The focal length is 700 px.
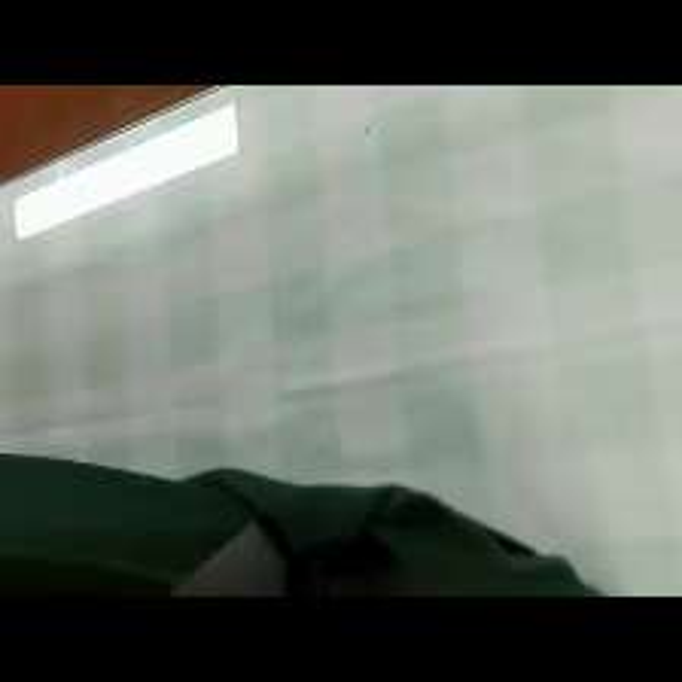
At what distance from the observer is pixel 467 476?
350 millimetres

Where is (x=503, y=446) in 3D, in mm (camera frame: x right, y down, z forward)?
(102, 33, 342)

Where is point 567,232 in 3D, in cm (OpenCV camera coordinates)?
(13.1, -7.0, 33.6)

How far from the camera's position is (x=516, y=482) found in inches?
13.30

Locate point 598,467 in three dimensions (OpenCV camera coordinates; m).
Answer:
(0.139, 0.041, 0.321)

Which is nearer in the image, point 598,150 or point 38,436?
point 598,150

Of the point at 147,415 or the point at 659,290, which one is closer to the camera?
the point at 659,290

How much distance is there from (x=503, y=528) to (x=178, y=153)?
317 millimetres

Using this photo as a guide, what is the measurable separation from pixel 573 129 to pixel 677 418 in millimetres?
147

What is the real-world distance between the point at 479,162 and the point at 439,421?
136 mm

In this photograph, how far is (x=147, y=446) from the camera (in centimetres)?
46.0

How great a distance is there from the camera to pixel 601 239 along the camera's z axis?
327mm

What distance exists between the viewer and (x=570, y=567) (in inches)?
12.67

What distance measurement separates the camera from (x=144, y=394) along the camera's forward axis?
0.467 metres

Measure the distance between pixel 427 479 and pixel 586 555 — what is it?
0.082 m

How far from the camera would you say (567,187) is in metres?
0.338

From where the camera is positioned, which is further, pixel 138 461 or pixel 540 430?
pixel 138 461

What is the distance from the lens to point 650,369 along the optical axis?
1.024ft

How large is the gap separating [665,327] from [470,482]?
0.114m

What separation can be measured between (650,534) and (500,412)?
8.4 cm

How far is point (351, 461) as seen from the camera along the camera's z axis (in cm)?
38.4
